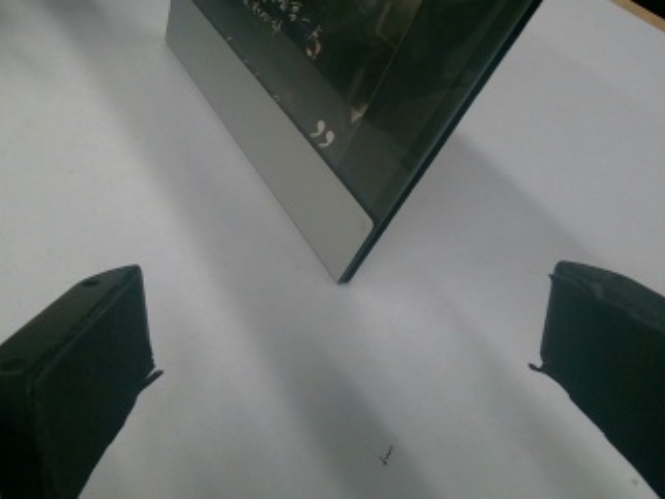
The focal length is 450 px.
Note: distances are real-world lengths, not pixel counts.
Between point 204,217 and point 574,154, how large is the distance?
185 mm

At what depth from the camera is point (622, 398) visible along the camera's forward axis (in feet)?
0.246

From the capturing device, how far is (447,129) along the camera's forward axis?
11.2 cm

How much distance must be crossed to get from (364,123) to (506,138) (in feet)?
0.409

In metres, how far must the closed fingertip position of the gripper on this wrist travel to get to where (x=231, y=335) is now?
0.045

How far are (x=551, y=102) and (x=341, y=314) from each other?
192 mm

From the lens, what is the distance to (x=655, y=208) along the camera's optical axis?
219mm

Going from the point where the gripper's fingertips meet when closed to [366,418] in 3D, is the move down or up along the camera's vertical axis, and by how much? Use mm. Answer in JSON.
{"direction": "down", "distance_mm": 42}

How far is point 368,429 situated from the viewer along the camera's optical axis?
128 millimetres

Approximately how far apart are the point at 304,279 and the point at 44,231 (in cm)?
8.7

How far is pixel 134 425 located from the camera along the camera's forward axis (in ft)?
0.378

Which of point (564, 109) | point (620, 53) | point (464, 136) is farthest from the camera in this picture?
point (620, 53)

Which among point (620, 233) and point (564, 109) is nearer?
point (620, 233)

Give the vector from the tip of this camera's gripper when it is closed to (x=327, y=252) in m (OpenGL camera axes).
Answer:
(-0.004, 0.005, -0.043)

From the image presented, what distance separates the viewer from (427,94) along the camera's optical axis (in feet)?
0.371

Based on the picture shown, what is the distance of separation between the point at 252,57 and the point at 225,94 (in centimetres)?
2.4

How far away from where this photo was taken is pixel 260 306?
5.65 inches

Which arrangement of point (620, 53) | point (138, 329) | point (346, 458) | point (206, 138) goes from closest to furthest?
1. point (138, 329)
2. point (346, 458)
3. point (206, 138)
4. point (620, 53)

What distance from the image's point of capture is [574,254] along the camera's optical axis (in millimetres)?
189

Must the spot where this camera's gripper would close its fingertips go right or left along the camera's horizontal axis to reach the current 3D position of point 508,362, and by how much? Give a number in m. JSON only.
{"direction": "right", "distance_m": 0.055}

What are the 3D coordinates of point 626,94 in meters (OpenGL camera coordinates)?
(0.177, 0.094, -0.282)

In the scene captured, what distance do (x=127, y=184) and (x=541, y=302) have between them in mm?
158

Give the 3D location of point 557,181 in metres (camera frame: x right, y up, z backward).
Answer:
(0.104, 0.031, -0.216)

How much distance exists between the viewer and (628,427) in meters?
0.074

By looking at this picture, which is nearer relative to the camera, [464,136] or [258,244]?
[258,244]

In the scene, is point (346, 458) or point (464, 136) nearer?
point (346, 458)

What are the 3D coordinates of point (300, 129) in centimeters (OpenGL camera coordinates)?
(-1.1, 4.1, -15.3)
